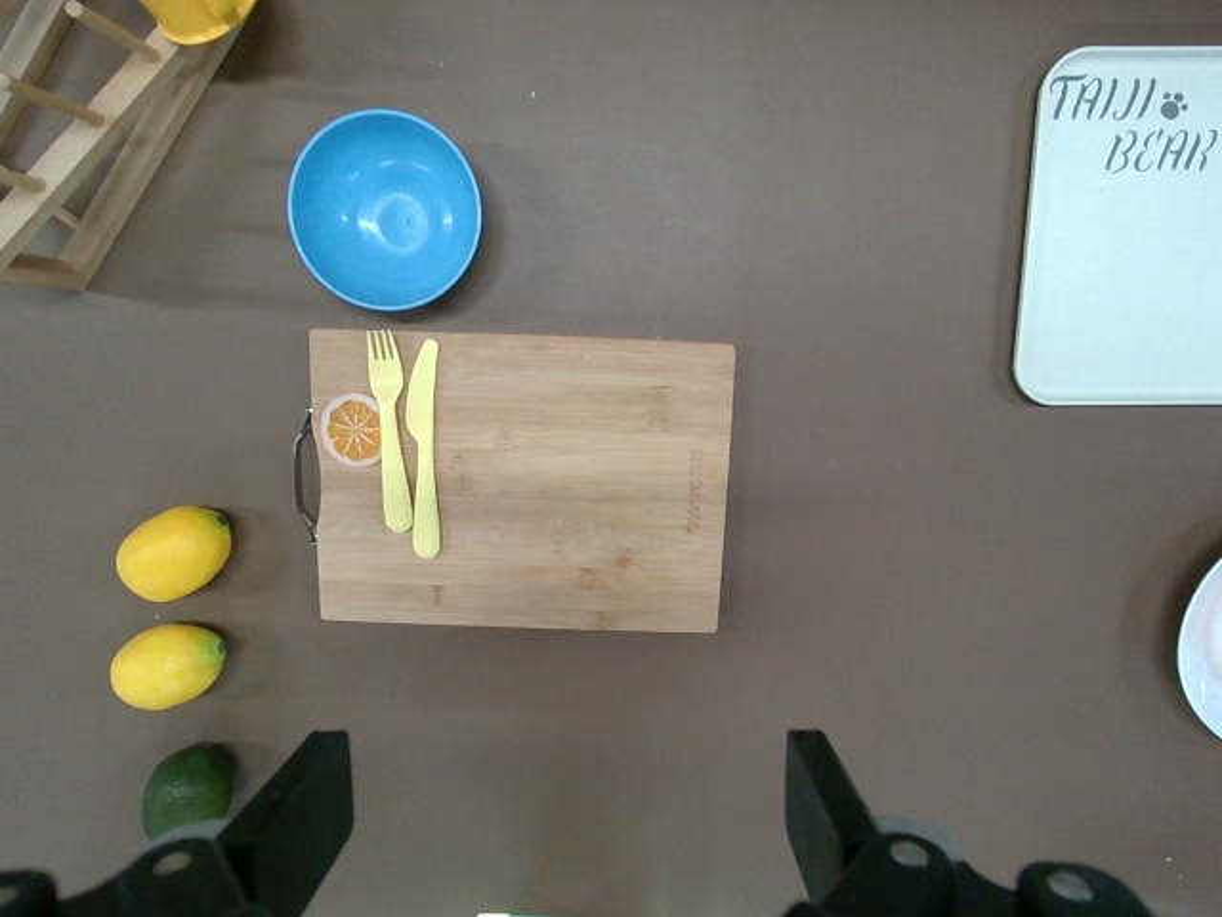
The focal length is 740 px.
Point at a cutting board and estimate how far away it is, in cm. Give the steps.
Position in the image: (583, 447)
Opposite edges: (318, 473), (727, 489)
Apparent span = √((727 - 318)² + (489 - 473)²) = 409 px
Real span ≈ 32.6 cm
Depth = focal length × real span / apparent span = 740 × 32.6 / 409 = 59.0 cm
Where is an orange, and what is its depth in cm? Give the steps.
Position in the image: (350, 428)
Opposite edges: (349, 394), (349, 465)
Apparent span = 465 - 394 = 71 px
Real span ≈ 5.6 cm
Depth = focal length × real span / apparent span = 740 × 5.6 / 71 = 58.4 cm
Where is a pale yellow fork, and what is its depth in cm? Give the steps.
Position in the image: (384, 354)
Opposite edges: (381, 332), (403, 531)
Apparent span = √((403 - 381)² + (531 - 332)²) = 200 px
Real span ≈ 15.7 cm
Depth = focal length × real span / apparent span = 740 × 15.7 / 200 = 58.1 cm
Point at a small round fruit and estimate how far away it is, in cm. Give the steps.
Position in the image: (176, 553)
Opposite edges: (157, 516), (194, 590)
Apparent span = √((194 - 157)² + (590 - 516)²) = 83 px
Real span ≈ 6.3 cm
Depth = focal length × real span / apparent span = 740 × 6.3 / 83 = 56.2 cm
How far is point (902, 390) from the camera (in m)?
0.595
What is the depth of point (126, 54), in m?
0.542
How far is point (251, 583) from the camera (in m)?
0.618
